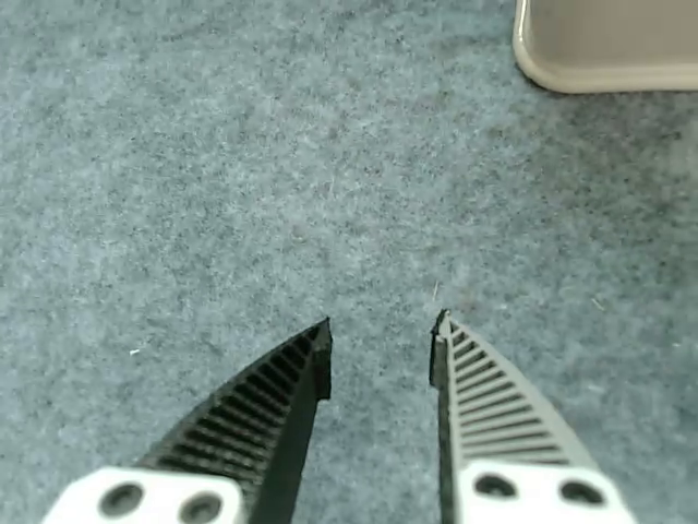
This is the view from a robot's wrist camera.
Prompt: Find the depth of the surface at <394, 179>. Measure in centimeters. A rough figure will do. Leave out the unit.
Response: 15

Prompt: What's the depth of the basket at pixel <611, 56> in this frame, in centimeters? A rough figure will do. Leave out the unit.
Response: 13

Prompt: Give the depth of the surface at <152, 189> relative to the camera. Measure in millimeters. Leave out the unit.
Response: 179

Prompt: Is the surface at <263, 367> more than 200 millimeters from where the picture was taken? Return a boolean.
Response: false

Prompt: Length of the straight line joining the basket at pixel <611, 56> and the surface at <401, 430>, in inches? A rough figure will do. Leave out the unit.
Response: 5

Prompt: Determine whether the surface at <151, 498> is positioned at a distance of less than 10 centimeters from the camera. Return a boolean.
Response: true

